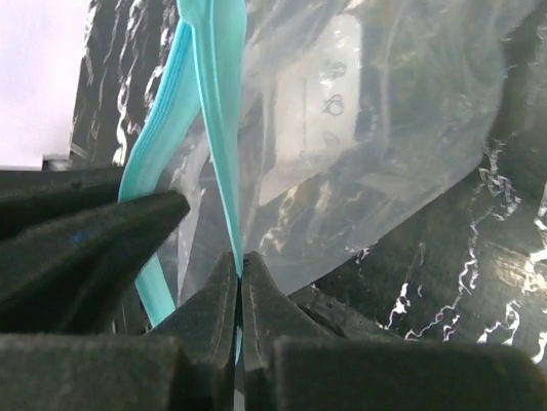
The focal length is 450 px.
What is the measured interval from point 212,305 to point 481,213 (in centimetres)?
29.1

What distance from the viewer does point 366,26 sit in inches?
14.62

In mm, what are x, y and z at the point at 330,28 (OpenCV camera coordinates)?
(50, -154, 390)

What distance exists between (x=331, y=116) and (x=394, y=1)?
0.102 metres

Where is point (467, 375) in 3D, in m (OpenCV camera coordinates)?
(0.014, 0.013, 0.034)

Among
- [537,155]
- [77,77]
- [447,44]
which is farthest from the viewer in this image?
[77,77]

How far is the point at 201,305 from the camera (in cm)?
9.5

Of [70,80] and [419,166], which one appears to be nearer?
[419,166]

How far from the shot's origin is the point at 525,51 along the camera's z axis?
31.0cm

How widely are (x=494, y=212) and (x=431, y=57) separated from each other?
0.410ft

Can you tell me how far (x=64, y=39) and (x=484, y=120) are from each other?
540mm

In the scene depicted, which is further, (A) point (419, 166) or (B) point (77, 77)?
(B) point (77, 77)

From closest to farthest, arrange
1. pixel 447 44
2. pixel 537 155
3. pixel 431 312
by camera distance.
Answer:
pixel 537 155 < pixel 447 44 < pixel 431 312

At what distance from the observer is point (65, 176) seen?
124mm

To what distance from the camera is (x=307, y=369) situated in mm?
33

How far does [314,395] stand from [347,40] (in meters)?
0.388

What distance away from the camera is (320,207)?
40.8 centimetres

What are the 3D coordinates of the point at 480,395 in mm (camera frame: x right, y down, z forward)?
(15, 14, 33)

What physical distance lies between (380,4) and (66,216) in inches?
12.89

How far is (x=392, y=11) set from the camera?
14.11 inches

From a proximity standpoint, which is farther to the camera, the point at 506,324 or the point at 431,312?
the point at 431,312

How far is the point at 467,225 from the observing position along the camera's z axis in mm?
340

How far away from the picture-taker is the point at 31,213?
0.112m
